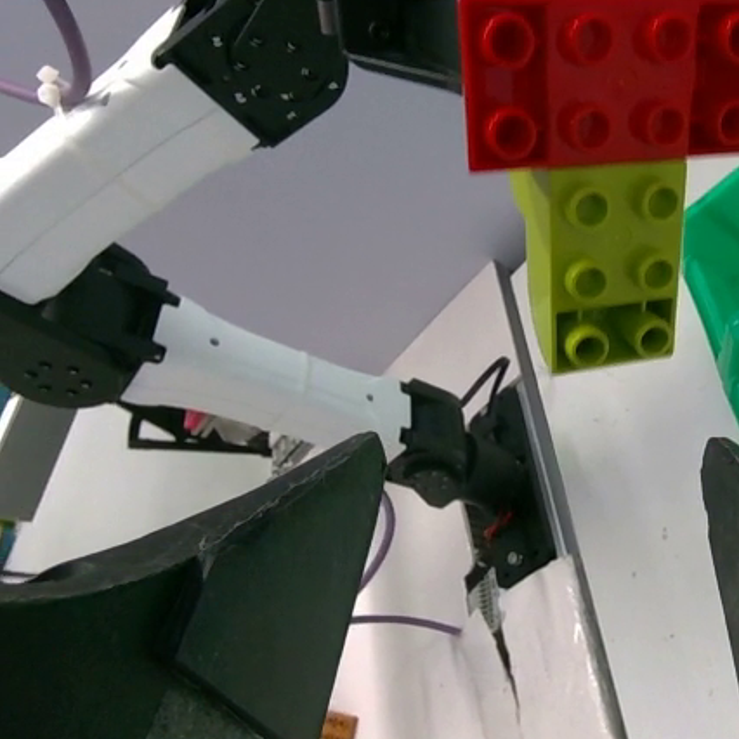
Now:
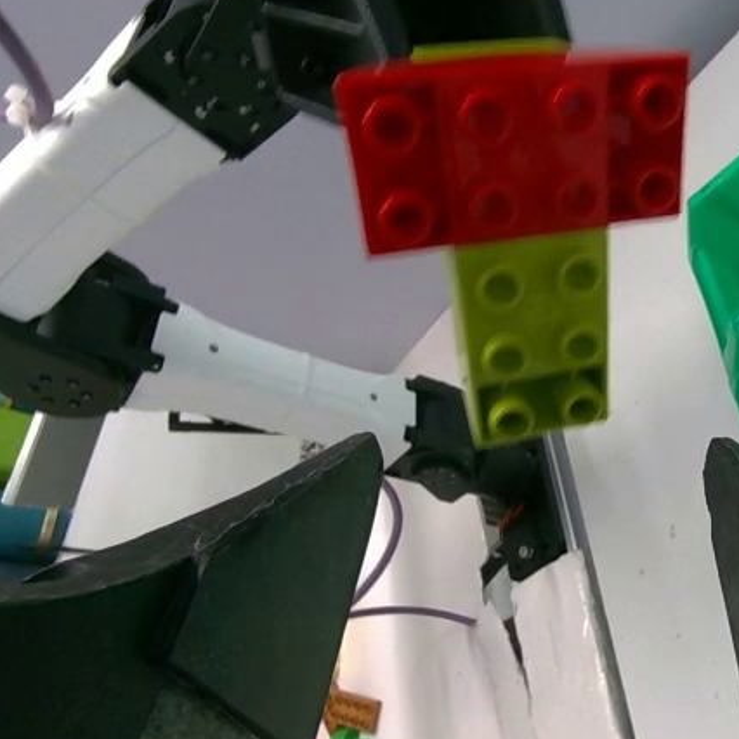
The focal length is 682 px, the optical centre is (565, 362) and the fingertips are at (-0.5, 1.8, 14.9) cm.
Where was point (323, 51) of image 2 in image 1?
[389, 17]
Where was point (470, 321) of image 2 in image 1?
[555, 245]
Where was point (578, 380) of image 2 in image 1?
[647, 313]
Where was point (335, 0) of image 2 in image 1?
out of view
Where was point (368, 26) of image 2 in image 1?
out of view
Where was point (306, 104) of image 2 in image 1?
[376, 64]
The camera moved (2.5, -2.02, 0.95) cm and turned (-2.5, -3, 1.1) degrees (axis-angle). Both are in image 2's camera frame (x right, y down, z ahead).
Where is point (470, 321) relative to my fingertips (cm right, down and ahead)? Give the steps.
Match in image 1: (555, 245)
Lens distortion: small
With the camera's turn undone = (555, 245) rotated by (2.5, 3, -1.1) degrees = (588, 214)
Shift in x = 588 - 470 = 118 px
Pixels from centre = 588 - 565 = 23 px
Depth = (focal length * move right - pixels from centre * move ahead) / shift = (682 * 2.5 - 23 * 0.95) / 118 = (1705 - 21.85) / 118 = 1683.15 / 118 = 14.3 cm
Right of the camera = (x - centre x) * depth / focal length = (470 - 565) * 14.3 / 682 = -2.0 cm
Down from the camera = (y - centre y) * depth / focal length = (321 - 362) * 14.3 / 682 = -0.9 cm
Offset = (right, down, depth) - fingertips = (-2.0, -0.9, 14.3) - (-0.5, 1.8, 14.9) = (-1.5, -2.7, -0.6) cm
Would the fingertips close on that exact spot? no
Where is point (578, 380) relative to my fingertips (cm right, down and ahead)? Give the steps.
Match in image 1: (647, 313)
Lens distortion: small
With the camera's turn undone = (647, 313) rotated by (2.5, 3, -1.1) degrees = (683, 281)
Shift in x = 683 - 578 = 105 px
Pixels from centre = 683 - 565 = 118 px
Depth = (focal length * move right - pixels from centre * move ahead) / shift = (682 * 2.5 - 118 * 0.95) / 105 = (1705 - 112.1) / 105 = 1592.9 / 105 = 15.2 cm
Right of the camera = (x - centre x) * depth / focal length = (578 - 565) * 15.2 / 682 = 0.3 cm
Down from the camera = (y - centre y) * depth / focal length = (380 - 362) * 15.2 / 682 = 0.4 cm
Offset = (right, down, depth) - fingertips = (0.3, 0.4, 15.2) - (-0.5, 1.8, 14.9) = (0.8, -1.4, 0.3) cm
Would the fingertips close on that exact spot? maybe
